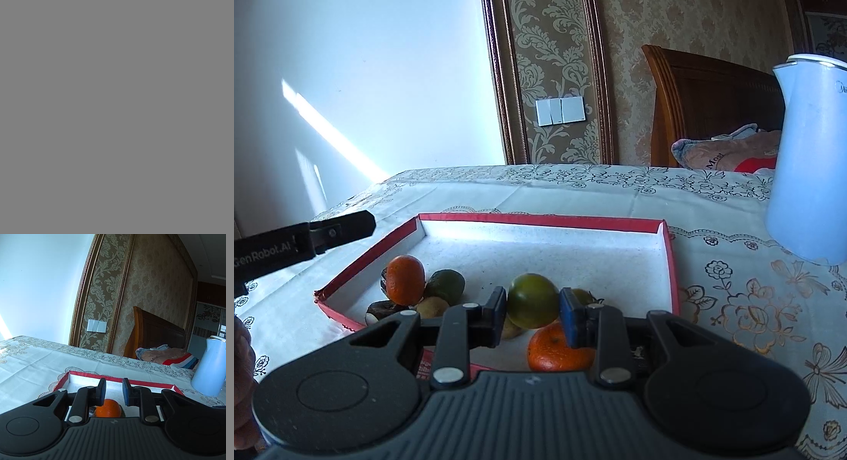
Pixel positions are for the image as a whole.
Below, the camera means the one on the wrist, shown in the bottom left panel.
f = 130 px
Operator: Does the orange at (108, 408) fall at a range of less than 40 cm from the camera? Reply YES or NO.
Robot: YES
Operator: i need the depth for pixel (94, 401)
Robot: ~9.7 cm
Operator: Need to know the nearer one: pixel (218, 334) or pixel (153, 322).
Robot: pixel (153, 322)
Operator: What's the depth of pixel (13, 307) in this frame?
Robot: ~60.7 cm
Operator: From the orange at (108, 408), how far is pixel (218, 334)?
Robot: ~379.1 cm
